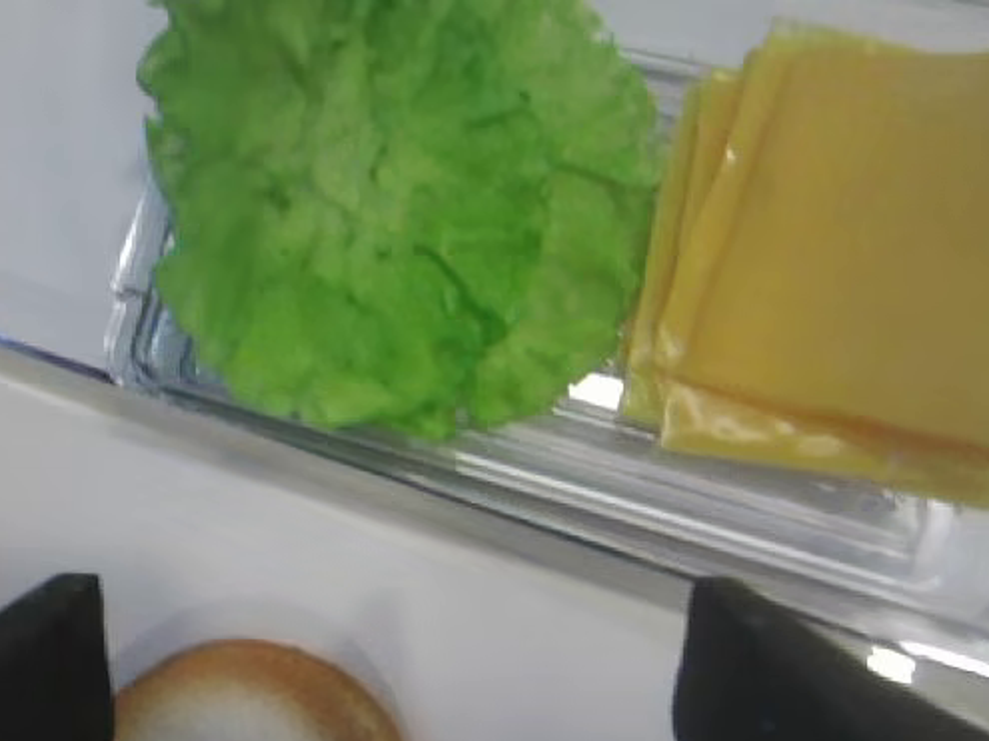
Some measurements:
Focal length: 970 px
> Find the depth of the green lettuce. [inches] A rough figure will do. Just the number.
9
